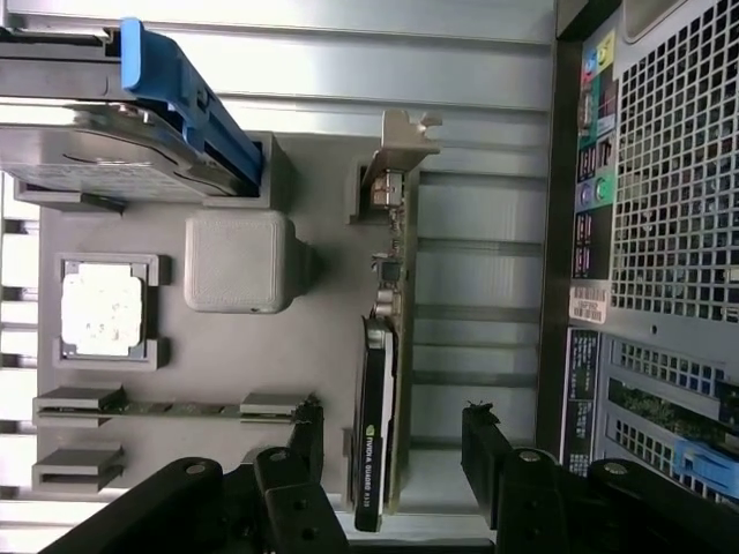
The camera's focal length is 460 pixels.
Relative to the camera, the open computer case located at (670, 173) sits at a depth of 17.6 centimeters.
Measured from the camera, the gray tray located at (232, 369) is 26.3 centimeters away.
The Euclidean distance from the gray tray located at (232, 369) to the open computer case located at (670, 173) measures 23.5 centimeters.
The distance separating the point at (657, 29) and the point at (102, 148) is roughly 21.9 centimeters.
